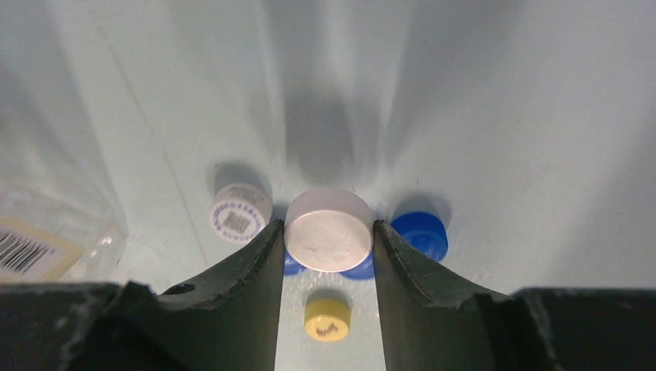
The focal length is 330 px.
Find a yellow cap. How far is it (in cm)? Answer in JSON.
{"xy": [326, 311], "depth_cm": 20.5}
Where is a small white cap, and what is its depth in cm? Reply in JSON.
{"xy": [329, 220], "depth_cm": 13.5}
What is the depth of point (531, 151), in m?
0.147
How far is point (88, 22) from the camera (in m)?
0.129
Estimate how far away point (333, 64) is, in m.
0.133
